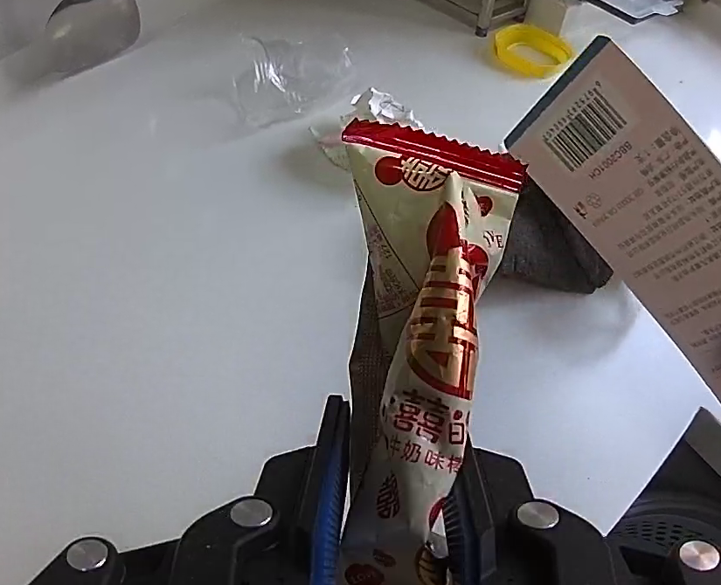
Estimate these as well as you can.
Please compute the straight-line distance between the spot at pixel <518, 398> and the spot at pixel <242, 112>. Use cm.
about 29.4 centimetres
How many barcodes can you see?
Just one
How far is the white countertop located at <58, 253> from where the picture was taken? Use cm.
about 31.5 centimetres
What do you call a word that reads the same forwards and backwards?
A word that reads the same in both directions is called a palindrome.
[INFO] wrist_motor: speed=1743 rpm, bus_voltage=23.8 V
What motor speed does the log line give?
The log line gives a motor speed of 1743 rpm.
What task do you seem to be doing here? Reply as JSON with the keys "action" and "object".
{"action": "gripping or picking up", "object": "cream wrapper with red and gold print"}
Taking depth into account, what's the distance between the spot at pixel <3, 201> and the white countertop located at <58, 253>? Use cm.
about 8.9 centimetres
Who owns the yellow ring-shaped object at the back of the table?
I can't tell who owns it from a photo.
